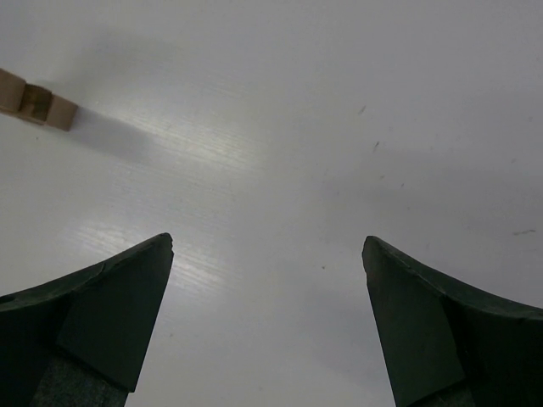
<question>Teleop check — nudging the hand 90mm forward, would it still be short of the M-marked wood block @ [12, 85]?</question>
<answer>yep</answer>
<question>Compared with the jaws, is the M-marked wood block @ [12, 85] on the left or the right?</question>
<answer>left</answer>
